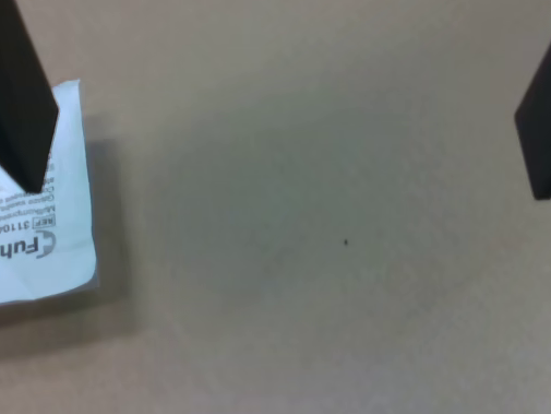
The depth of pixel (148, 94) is 288 millimetres.
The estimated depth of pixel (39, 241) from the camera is 218 millimetres.
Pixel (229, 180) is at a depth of 263 millimetres.
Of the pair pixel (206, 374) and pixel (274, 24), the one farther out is pixel (274, 24).
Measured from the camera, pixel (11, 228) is 221 millimetres away.
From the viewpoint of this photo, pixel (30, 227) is 221 millimetres away.
